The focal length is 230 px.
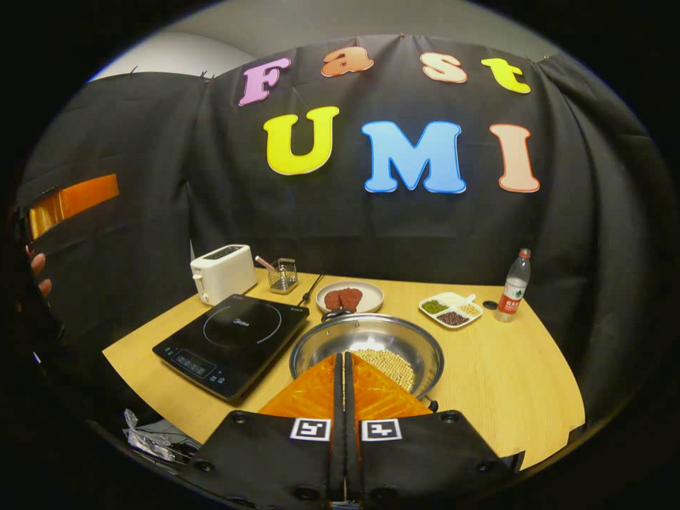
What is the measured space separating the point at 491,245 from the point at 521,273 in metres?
0.280

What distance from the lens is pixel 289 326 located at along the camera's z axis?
0.487m

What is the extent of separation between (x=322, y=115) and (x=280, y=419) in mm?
961

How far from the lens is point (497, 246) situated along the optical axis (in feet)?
2.263

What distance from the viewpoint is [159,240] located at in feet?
3.158

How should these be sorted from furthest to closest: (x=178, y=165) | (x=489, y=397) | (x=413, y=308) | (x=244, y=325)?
(x=178, y=165)
(x=413, y=308)
(x=244, y=325)
(x=489, y=397)

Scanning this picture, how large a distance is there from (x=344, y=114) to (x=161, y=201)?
104.4cm

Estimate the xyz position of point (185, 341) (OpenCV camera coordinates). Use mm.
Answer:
(-348, 218, 391)

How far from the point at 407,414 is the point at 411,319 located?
0.552 meters

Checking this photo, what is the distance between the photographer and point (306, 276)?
0.901 metres

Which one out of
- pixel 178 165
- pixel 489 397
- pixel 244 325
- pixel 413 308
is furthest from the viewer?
pixel 178 165

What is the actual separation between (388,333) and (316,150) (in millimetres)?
752

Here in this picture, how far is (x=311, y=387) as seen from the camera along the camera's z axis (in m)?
0.099

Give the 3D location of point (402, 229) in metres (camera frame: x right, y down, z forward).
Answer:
(0.226, -0.104, 0.796)

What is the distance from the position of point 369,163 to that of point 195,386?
2.928ft

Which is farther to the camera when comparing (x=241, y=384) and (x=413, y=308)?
(x=413, y=308)

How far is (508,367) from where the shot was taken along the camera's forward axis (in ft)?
1.082

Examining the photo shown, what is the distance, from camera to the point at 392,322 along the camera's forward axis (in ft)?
1.503

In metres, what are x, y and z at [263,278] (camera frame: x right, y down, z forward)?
(-0.316, 0.106, 0.894)

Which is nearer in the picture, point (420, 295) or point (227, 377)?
point (227, 377)

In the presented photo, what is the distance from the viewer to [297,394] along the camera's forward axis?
9.1cm

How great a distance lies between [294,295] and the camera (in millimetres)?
741

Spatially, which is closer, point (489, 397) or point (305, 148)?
point (489, 397)
